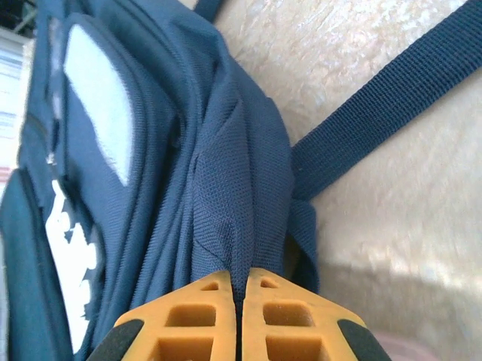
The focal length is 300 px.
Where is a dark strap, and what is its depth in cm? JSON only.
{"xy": [392, 113], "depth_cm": 11.7}
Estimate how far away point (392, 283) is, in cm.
11.5
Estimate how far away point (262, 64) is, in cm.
16.6
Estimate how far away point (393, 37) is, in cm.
12.1
